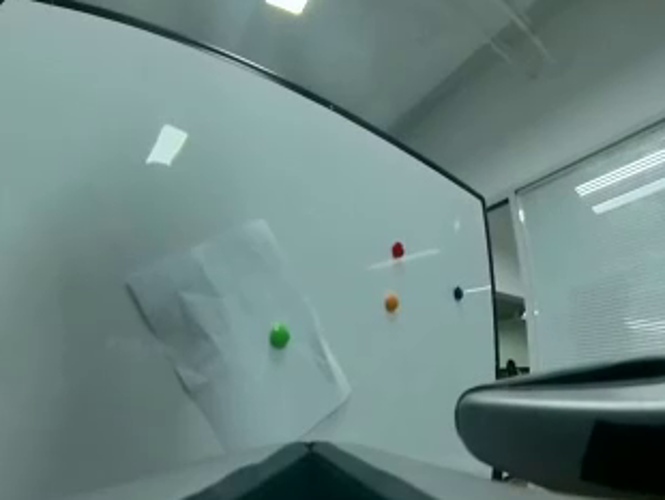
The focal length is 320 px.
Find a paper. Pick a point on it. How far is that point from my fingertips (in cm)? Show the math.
Where the fingertips would meet: at (327, 436), depth: about 11.0 cm
Paper: at (239, 333), depth: about 41.4 cm
Forward = object depth - fingertip depth = 41.4 - 11.0 = 30.4 cm
Right of the fingertips: about -9.4 cm
Down from the fingertips: about 0.7 cm
Distance = sqrt(forward^2 + right^2 + down^2) = sqrt(30.4^2 + (-9.4)^2 + 0.7^2) = 31.8 cm
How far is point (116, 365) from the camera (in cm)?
32.8
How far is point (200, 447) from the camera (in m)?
0.358
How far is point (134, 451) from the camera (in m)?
0.318
